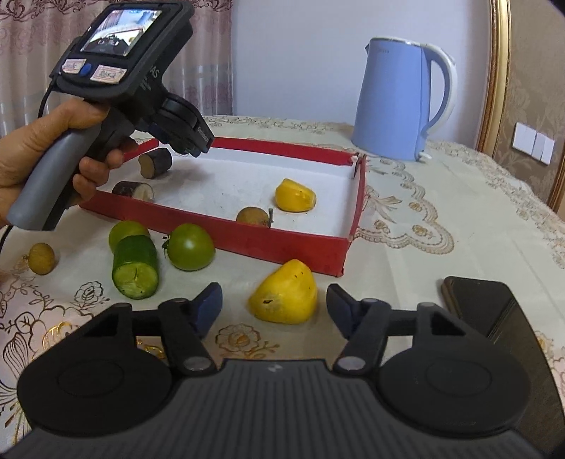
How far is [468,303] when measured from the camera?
0.146 meters

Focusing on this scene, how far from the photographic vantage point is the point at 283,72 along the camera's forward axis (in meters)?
1.115

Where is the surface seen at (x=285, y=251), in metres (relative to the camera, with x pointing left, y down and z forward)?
(-0.008, 0.019, 0.185)

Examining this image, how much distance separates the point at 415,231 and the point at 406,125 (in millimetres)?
262

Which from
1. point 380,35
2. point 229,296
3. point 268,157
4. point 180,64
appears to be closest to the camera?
point 229,296

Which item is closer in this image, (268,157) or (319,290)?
(319,290)

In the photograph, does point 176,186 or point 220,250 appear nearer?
point 220,250

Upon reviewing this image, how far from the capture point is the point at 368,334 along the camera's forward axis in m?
0.070

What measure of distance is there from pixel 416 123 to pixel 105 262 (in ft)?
1.630

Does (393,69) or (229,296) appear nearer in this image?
(229,296)

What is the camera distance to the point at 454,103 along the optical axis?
0.336 meters

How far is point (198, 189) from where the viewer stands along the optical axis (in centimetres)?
29.6

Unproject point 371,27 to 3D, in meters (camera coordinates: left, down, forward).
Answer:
(-0.389, -0.782, 0.781)

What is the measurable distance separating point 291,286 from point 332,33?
1.151m

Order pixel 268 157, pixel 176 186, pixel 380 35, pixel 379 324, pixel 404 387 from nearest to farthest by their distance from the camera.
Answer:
pixel 404 387
pixel 379 324
pixel 176 186
pixel 268 157
pixel 380 35

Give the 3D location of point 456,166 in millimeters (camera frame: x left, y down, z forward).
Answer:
(-376, -118, 440)

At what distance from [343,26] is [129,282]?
1.169 metres

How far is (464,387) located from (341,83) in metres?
1.178

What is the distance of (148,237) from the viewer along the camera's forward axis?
179mm

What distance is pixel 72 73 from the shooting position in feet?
0.393

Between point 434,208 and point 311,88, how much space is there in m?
0.996

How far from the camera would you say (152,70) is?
13.7 centimetres

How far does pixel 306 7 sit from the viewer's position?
87.4 cm
